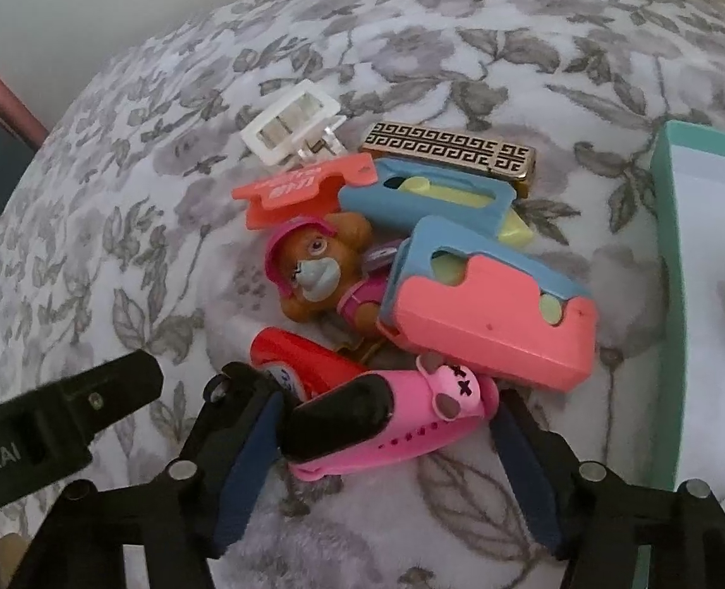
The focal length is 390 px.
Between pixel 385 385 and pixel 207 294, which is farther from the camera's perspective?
pixel 207 294

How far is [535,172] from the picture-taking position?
15.9cm

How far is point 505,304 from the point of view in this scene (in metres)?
0.108

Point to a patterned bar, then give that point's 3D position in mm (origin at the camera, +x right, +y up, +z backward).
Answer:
(449, 148), at (38, 64, -160)

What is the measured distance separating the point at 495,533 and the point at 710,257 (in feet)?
0.457

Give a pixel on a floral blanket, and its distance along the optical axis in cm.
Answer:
(440, 35), 21.7 cm

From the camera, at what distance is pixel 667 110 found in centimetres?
14.4

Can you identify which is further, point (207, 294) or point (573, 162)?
point (207, 294)

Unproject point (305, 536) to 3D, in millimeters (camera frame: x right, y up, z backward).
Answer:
(-23, -95, -131)

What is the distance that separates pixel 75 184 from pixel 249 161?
280mm

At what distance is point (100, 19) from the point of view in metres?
0.491

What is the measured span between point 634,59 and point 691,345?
17.3 centimetres

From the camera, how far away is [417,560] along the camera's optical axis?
11.5 cm

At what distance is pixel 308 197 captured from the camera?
0.161 metres

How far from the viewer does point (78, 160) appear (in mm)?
367

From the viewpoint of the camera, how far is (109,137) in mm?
350

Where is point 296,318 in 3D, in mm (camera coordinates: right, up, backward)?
(-27, -10, -158)

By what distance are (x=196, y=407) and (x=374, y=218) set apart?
12.1cm

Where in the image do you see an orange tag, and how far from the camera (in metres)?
(301,189), 0.163 metres

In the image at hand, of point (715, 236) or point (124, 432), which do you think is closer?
point (715, 236)

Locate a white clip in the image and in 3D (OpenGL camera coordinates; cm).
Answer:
(291, 126), at (-3.8, 8.8, -19.0)
